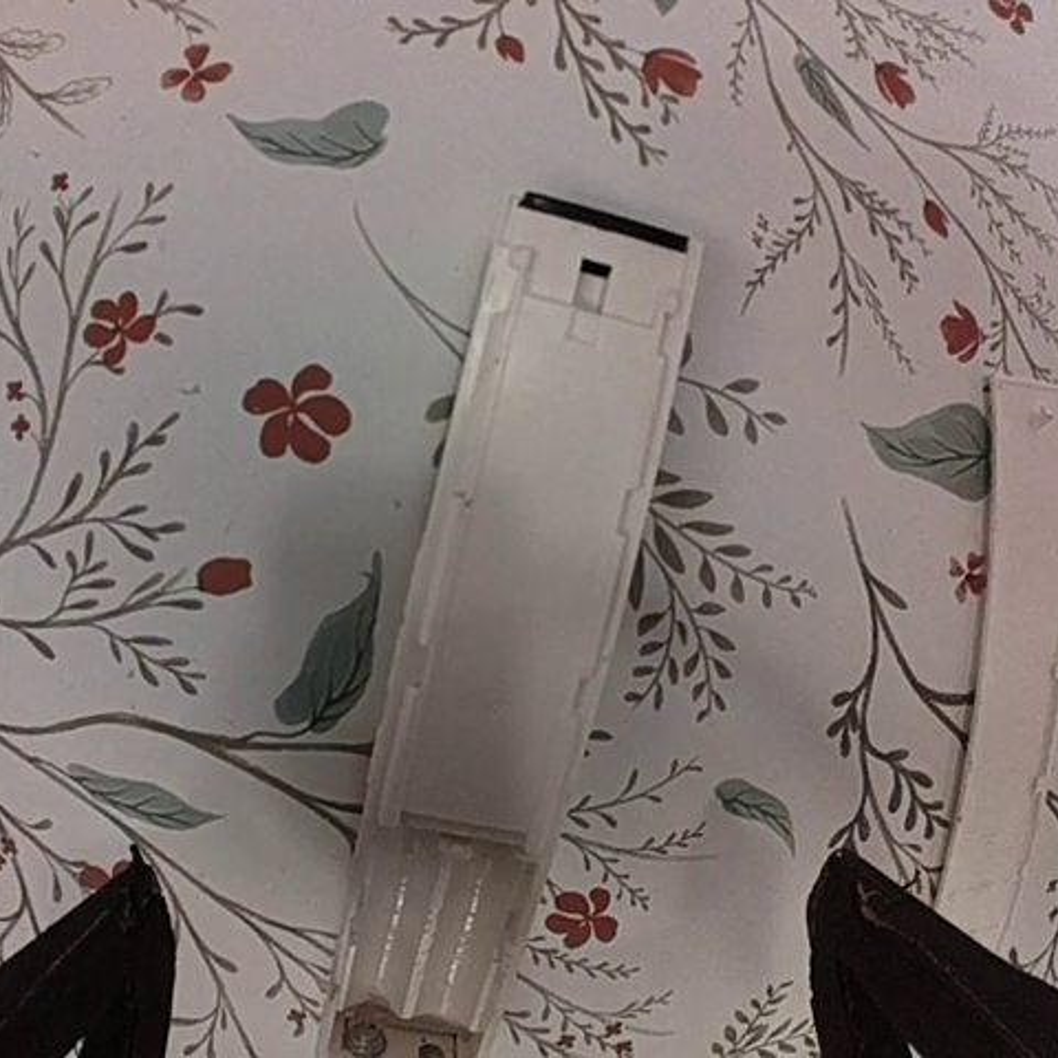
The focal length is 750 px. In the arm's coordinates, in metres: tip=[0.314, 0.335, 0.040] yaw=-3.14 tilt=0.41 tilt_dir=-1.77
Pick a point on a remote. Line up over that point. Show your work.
Remote: at (534, 596)
Spot straight below the gripper: (482, 870)
Error right in the image ≈ 0.008 m
Error up in the image ≈ 0.042 m
Image right, in the arm's axes = (cos(yaw), sin(yaw)) = (cos(-3.14), sin(-3.14)) = (-1.000, -0.002)
Image up, in the arm's axes = (-sin(yaw), cos(yaw)) = (0.002, -1.000)
Move = error right × image right + error up × image up = 0.008 × (-1.000, -0.002) + 0.042 × (0.002, -1.000) = (-0.008, -0.042) m
Goal = tip + move = (0.314, 0.335) + (-0.008, -0.042) = (0.306, 0.293) m
Distance to move = √((-0.008)² + (-0.042)²) = 0.043 m
Already lined up (within 0.02 m)? 0.043 ≥ 0.02, so no
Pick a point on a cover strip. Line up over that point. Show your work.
Cover strip: at (1019, 638)
Spot straight below the gripper: (482, 870)
Error right in the image ≈ 0.117 m
Error up in the image ≈ 0.024 m
Image right, in the arm's axes = (cos(yaw), sin(yaw)) = (cos(-3.14), sin(-3.14)) = (-1.000, -0.002)
Image up, in the arm's axes = (-sin(yaw), cos(yaw)) = (0.002, -1.000)
Move = error right × image right + error up × image up = 0.117 × (-1.000, -0.002) + 0.024 × (0.002, -1.000) = (-0.117, -0.024) m
Goal = tip + move = (0.314, 0.335) + (-0.117, -0.024) = (0.197, 0.311) m
Distance to move = √((-0.117)² + (-0.024)²) = 0.119 m
Already lined up (within 0.02 m)? 0.119 ≥ 0.02, so no
